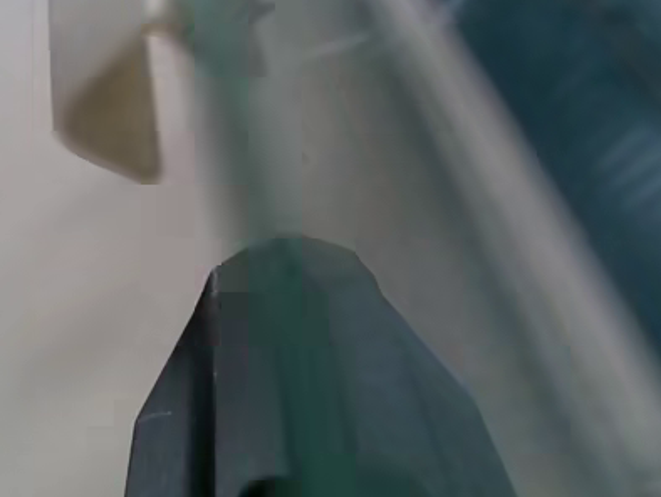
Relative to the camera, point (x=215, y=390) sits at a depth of 6.5 cm.
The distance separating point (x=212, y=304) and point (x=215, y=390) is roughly 1.2 cm.
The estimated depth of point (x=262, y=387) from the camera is 6.4 cm.
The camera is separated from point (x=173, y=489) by 5.9 cm.
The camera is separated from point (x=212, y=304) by 7.4 cm.
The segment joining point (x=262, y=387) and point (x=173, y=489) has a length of 1.2 cm.
